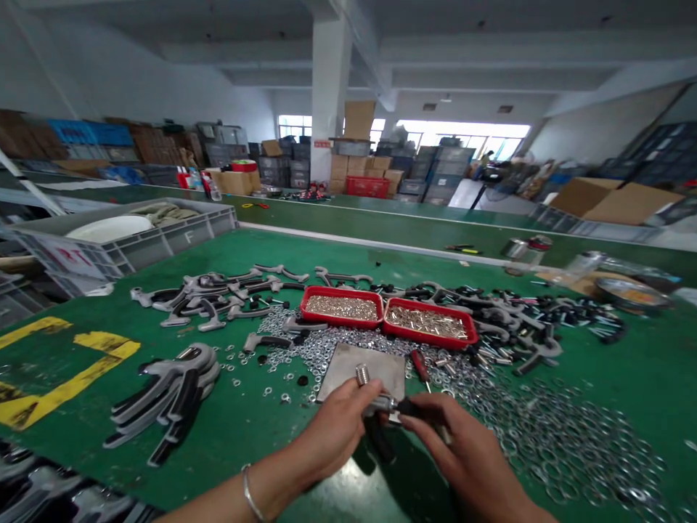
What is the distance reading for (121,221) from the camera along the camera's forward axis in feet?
2.728

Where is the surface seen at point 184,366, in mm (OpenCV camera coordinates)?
(-268, 228, 338)

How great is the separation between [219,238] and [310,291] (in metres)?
0.670

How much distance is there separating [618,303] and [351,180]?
3.271m

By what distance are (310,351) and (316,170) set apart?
490.4 centimetres

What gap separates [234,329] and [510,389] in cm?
60.7

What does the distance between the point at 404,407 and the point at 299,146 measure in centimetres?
825.5

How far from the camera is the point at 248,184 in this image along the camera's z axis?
1801 millimetres

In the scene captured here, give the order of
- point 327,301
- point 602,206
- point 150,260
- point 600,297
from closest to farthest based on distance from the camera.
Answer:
point 327,301, point 150,260, point 600,297, point 602,206

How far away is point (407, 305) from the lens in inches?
23.64

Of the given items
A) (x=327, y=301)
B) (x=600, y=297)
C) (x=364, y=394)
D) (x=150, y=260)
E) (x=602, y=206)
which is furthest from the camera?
(x=602, y=206)

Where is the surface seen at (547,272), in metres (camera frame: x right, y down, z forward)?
(0.786, 0.060, 0.958)

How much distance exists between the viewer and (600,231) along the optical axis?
1.466 m

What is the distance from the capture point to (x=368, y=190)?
3589 mm

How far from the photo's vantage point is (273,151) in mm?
4105

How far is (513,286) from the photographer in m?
0.841

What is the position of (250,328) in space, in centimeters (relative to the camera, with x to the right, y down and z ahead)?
(-24.1, 22.1, 52.4)

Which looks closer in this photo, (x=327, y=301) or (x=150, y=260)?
(x=327, y=301)

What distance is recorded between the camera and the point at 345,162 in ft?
12.774

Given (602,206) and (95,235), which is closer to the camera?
(95,235)

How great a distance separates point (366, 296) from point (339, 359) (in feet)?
0.739

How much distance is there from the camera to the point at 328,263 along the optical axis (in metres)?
0.855

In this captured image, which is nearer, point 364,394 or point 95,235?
point 364,394
